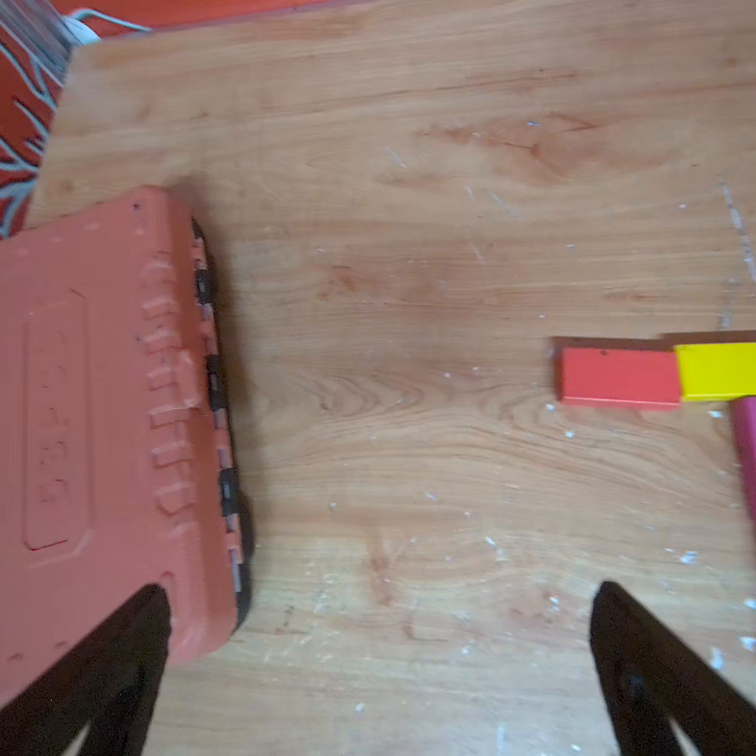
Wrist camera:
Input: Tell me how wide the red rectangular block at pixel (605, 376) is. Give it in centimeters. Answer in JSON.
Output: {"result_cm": 3.0}
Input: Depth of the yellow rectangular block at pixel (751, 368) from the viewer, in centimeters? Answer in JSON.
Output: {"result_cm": 22.8}
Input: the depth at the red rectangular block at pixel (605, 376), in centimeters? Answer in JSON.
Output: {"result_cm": 23.8}
